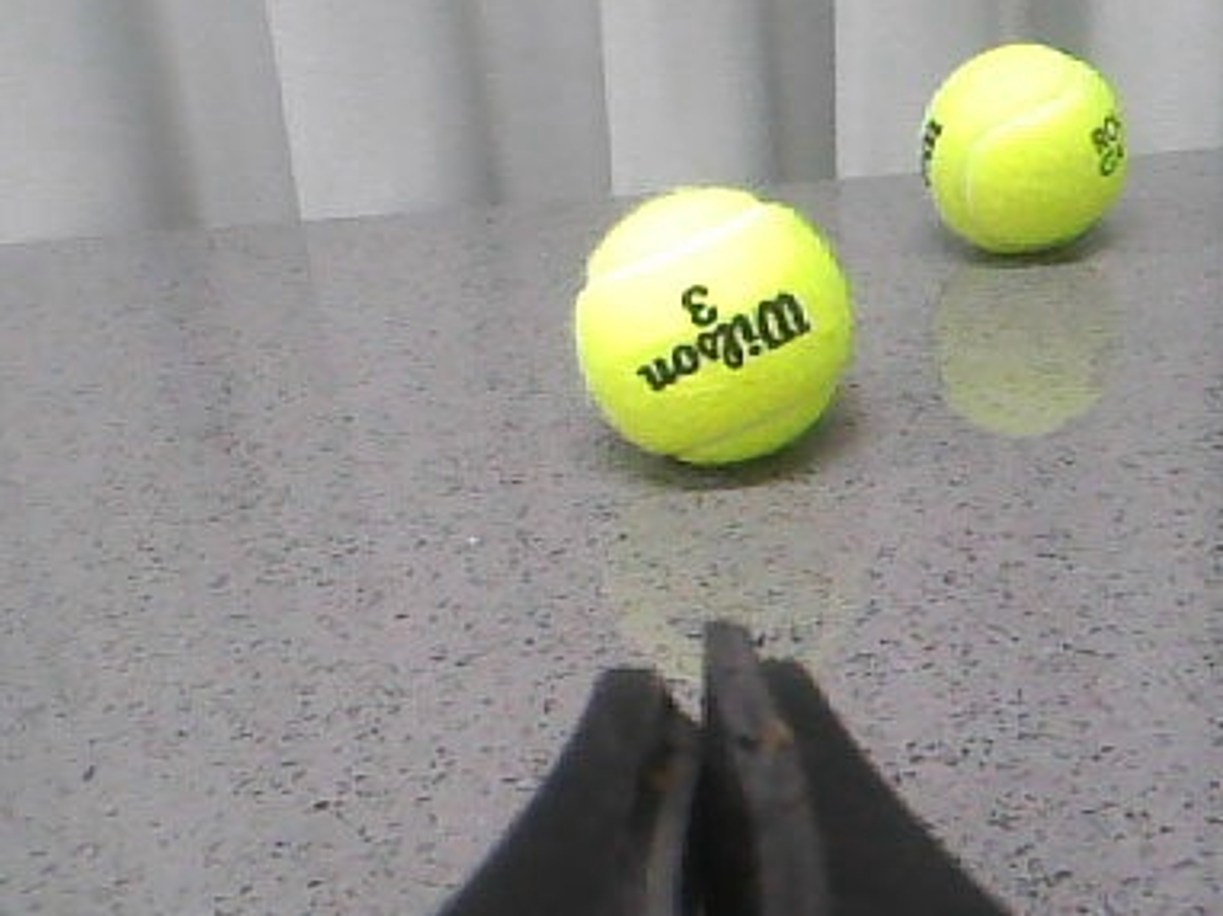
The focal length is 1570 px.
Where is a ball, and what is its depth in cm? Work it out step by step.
Position in the image: (709, 325)
Endpoints: (574, 326), (853, 326)
Apparent size = 853 − 574 = 279 px
Real size ≈ 6.9 cm
Depth = focal length × real size / apparent size = 1570 × 6.9 / 279 = 38.8 cm
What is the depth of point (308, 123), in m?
0.67
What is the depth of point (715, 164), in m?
0.67
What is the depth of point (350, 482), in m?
0.42
